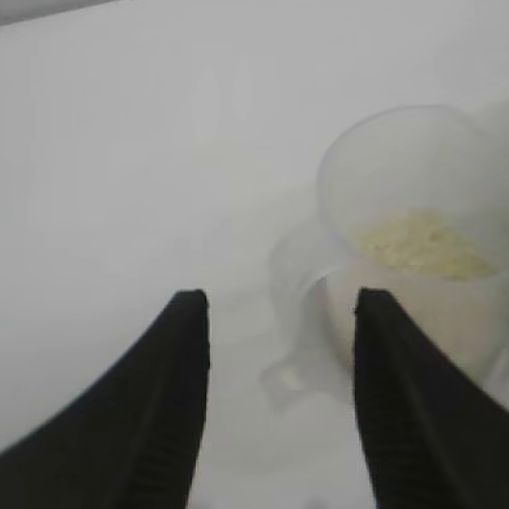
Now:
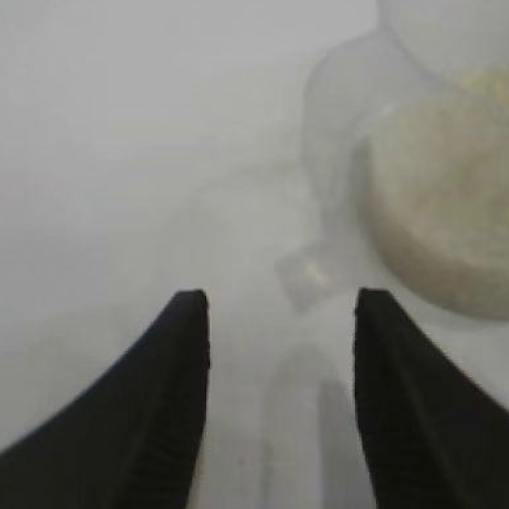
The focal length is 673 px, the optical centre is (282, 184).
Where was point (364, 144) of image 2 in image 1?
[324, 269]
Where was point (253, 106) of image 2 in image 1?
[236, 242]
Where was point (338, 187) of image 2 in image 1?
[305, 306]
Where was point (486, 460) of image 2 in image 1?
on the gripper
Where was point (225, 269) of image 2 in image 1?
[219, 380]
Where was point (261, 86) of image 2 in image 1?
[241, 225]
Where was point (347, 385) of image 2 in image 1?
[317, 467]
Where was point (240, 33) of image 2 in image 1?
[223, 180]
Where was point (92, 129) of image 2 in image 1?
[109, 270]
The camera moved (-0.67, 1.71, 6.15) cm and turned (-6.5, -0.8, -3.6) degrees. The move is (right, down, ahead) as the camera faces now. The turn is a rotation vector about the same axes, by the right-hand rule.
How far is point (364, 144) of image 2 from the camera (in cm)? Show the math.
In image 1: (324, 269)
Lens distortion: small
Without the rotation = (324, 269) rotated by (6.5, 0.8, 3.6) degrees = (330, 195)
Shift in y = 195 - 144 = 51 px
Pixels from centre = 195 - 184 = 11 px
Depth = (focal length * move down - pixels from centre * move ahead) / shift = (673 * 1.71 - 11 * 6.15) / 51 = (1150.83 - 67.65) / 51 = 1083.18 / 51 = 21.2 cm
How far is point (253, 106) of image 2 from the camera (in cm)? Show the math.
In image 1: (236, 242)
Lens distortion: small
Without the rotation = (236, 242) rotated by (6.5, 0.8, 3.6) degrees = (244, 163)
Shift in y = 163 - 106 = 57 px
Pixels from centre = 163 - 184 = -21 px
Depth = (focal length * move down - pixels from centre * move ahead) / shift = (673 * 1.71 - (-21) * 6.15) / 57 = (1150.83 - (-129.15)) / 57 = 1279.98 / 57 = 22.5 cm
